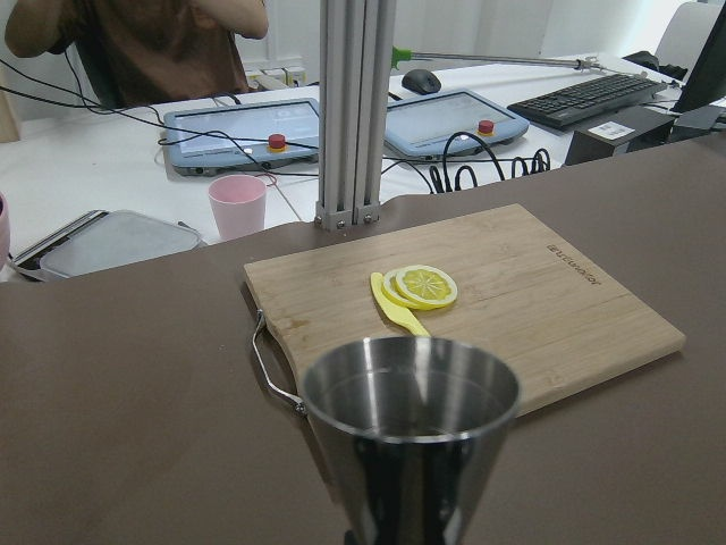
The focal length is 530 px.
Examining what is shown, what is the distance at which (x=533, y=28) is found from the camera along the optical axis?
221.4 cm

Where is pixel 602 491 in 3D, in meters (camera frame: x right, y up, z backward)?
(0.163, -0.146, -0.358)

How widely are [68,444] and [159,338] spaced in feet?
0.35

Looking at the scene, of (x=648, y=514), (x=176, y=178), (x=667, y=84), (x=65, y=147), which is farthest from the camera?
(x=667, y=84)

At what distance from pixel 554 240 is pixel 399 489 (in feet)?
1.54

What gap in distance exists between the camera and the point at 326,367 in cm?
19.0

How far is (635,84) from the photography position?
1.28 meters

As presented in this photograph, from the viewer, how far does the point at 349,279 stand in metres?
0.49

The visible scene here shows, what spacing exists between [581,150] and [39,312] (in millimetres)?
862

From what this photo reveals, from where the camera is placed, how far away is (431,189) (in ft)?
2.55

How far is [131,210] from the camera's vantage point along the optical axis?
71.6 cm

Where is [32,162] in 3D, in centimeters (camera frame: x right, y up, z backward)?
(-55.6, 18.9, -88.2)

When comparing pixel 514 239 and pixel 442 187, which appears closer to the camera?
pixel 514 239

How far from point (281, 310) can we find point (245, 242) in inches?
5.11

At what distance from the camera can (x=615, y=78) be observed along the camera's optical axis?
1.31m

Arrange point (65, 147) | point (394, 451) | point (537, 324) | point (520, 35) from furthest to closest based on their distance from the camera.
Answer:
point (520, 35)
point (65, 147)
point (537, 324)
point (394, 451)

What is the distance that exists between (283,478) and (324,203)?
0.966 ft

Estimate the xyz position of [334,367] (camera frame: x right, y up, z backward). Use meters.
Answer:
(-0.011, -0.033, -0.192)

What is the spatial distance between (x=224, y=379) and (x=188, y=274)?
14.2 centimetres

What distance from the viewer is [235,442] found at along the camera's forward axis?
0.37 meters

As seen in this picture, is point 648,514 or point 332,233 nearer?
point 648,514

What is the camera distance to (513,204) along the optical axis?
61.6cm

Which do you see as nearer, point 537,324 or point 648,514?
point 648,514
